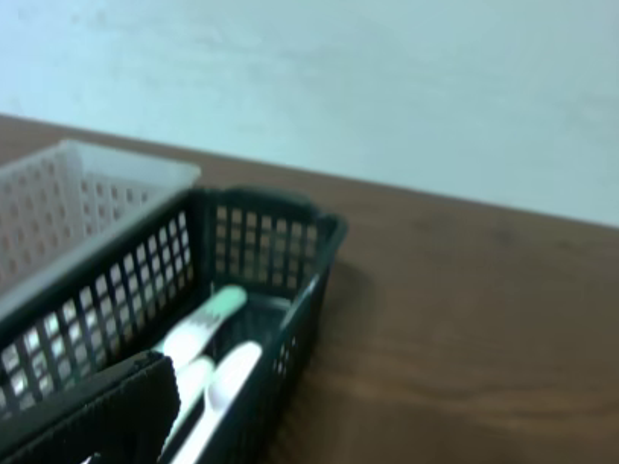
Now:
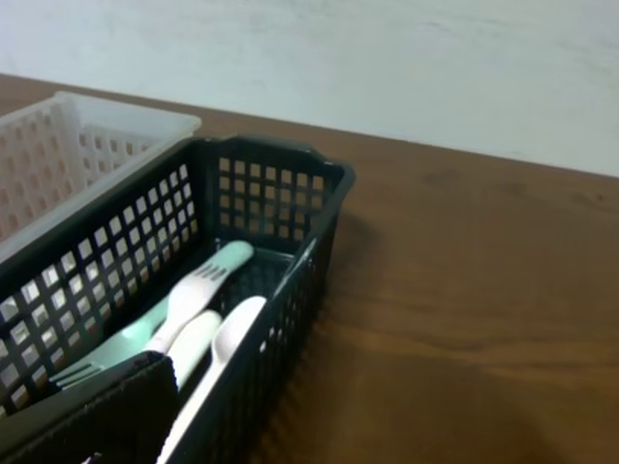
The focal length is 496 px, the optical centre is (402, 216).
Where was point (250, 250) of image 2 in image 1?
[244, 295]
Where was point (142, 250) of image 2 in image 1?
[139, 297]
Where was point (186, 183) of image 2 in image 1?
[184, 230]
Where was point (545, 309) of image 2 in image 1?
[531, 357]
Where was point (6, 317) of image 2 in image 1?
[7, 365]
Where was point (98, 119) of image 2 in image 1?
[100, 167]
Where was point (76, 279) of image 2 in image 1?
[75, 326]
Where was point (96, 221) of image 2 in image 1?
[98, 269]
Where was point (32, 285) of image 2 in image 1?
[33, 332]
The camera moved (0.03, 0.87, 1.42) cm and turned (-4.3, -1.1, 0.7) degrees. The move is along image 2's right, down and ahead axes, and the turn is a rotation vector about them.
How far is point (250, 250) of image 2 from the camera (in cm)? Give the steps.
Same point in image 1: (244, 295)
Lens distortion: small
With the camera's turn undone = (244, 295) rotated by (4.3, 1.1, -0.7) degrees = (257, 259)
Disparity in y = 259 − 250 = 9 px, too small to triangulate
Estimated depth ≈ 37.2 cm
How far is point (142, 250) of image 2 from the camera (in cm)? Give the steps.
Same point in image 1: (139, 297)
Lens distortion: small
With the camera's turn undone = (139, 297) rotated by (4.3, 1.1, -0.7) degrees = (154, 262)
Disparity in x = 154 − 142 = 12 px
Pixels from centre = 154 − 402 = -248 px
Depth = (focal length × move right − pixels from centre × move ahead) / disparity = (496 × 0.03 − (-248) × 1.42) / 12 = (14.88 − (-352.16)) / 12 = 367.04 / 12 = 30.6 cm
